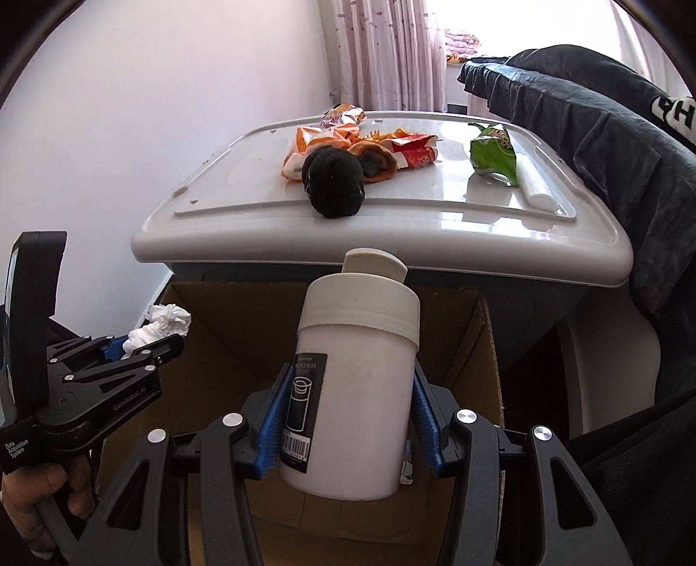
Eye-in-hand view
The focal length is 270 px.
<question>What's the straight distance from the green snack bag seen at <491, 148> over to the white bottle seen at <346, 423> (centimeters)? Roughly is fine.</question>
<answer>approximately 29 centimeters</answer>
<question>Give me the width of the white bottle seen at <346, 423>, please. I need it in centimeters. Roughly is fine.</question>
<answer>approximately 4 centimeters</answer>
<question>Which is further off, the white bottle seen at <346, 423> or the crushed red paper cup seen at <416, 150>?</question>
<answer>the crushed red paper cup</answer>
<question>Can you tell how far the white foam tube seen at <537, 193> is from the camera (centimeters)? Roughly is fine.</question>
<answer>approximately 20 centimeters</answer>
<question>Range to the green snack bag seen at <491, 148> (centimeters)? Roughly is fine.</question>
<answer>approximately 22 centimeters</answer>
